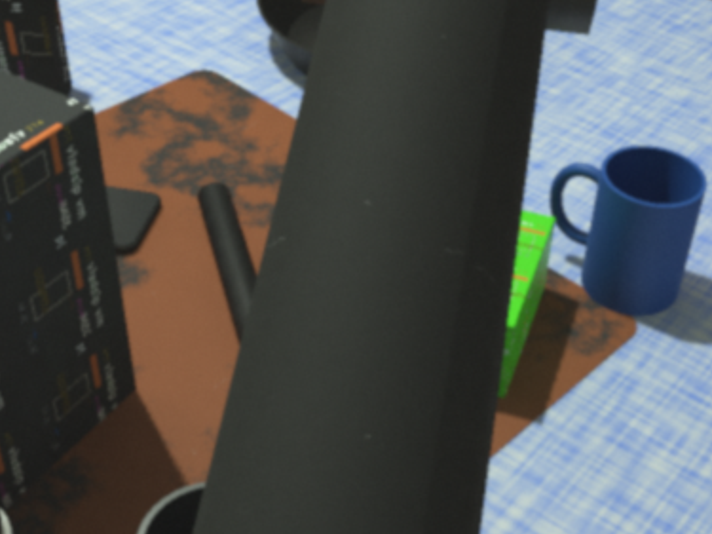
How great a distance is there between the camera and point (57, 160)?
60.9cm

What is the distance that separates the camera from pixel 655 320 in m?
0.810

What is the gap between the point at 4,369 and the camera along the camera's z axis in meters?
0.632

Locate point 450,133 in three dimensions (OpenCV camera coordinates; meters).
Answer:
(0.020, -0.028, 0.244)

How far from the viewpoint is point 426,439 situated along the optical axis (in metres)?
0.215

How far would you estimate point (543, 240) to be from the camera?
773 mm

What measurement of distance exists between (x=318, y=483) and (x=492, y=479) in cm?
50.5

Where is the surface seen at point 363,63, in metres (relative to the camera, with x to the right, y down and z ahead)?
(0.002, -0.044, 0.253)

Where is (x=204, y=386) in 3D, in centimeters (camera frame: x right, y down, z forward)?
(-9.5, 7.6, 75.3)

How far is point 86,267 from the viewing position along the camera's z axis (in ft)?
2.167

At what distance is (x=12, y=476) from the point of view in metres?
0.671

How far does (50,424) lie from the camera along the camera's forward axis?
2.245 feet

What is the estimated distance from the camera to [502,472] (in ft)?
2.300
